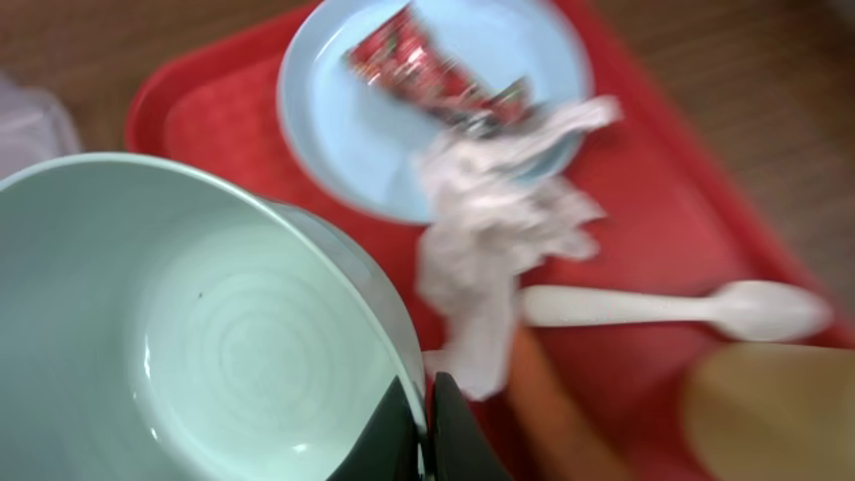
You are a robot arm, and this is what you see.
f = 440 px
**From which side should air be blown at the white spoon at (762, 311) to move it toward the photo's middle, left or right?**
Right.

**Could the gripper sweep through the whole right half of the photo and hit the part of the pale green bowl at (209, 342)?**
No.

